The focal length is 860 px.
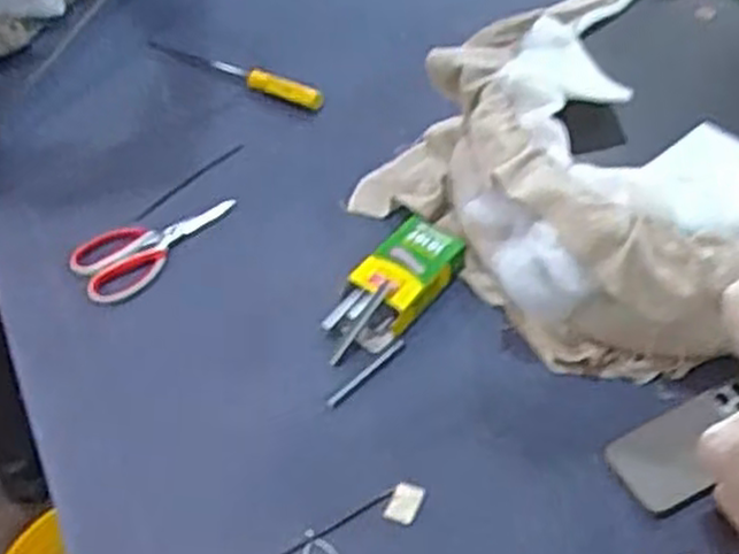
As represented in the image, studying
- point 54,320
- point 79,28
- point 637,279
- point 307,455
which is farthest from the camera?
point 79,28

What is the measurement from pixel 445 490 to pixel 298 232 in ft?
1.230

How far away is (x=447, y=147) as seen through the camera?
1.040 metres

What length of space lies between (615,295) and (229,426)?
395 millimetres

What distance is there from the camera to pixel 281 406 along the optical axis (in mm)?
861

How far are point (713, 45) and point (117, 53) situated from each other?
33.66 inches

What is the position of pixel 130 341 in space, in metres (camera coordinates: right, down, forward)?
(-0.257, 0.070, 0.940)

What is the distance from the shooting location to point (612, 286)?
0.771 m

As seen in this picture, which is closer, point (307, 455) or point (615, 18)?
point (307, 455)

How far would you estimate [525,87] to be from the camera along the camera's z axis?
84.7 centimetres

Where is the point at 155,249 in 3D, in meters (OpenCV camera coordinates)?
(-0.246, -0.031, 1.007)

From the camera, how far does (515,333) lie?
87.8cm

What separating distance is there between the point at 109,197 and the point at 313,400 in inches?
16.08

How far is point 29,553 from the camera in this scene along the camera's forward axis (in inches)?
51.23

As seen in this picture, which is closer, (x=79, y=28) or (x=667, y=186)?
(x=667, y=186)

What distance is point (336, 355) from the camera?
34.74 inches

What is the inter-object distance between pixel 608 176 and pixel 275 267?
38.9 cm

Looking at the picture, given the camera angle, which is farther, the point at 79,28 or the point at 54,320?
the point at 79,28

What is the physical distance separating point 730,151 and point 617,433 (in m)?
0.286

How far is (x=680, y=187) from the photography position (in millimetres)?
787

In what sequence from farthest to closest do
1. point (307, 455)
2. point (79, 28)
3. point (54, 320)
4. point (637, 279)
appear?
point (79, 28)
point (54, 320)
point (307, 455)
point (637, 279)

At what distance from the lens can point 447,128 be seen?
1048 millimetres

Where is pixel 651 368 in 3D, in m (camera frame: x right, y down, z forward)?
(0.273, 0.089, 0.824)
